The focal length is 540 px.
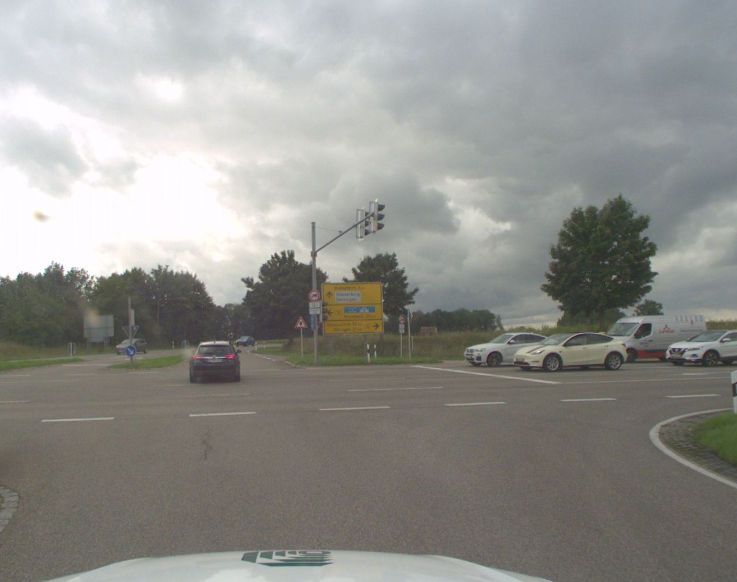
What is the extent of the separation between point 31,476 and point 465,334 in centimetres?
4215

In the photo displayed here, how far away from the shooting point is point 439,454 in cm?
730

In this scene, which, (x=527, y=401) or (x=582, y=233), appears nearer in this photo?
(x=527, y=401)

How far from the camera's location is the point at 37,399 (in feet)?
42.7

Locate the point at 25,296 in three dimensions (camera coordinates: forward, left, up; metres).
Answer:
(51.09, 35.24, -0.32)

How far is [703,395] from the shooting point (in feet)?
48.6

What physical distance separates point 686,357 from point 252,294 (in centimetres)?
4330

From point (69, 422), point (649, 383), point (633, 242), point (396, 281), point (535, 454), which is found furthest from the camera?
point (396, 281)

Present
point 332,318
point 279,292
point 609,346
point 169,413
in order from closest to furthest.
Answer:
point 169,413 < point 609,346 < point 332,318 < point 279,292

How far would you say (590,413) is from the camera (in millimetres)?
11580

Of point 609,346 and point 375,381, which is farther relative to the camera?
point 609,346

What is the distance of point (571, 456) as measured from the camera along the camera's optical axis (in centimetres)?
741

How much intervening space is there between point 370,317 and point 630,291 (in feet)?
70.1

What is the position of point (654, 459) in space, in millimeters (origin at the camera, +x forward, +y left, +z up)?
(7411, -3526, -2127)

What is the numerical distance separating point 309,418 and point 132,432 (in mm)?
3331

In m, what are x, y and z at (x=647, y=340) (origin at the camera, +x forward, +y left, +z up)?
(30.29, -13.79, -2.62)

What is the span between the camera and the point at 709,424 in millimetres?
10262

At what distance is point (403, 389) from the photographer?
52.0ft

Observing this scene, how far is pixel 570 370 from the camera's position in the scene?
23209 millimetres

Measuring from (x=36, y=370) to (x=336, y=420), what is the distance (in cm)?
2187

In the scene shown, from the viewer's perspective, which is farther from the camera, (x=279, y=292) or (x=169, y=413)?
(x=279, y=292)

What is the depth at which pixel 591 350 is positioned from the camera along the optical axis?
2422 centimetres

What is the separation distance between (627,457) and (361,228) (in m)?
16.8
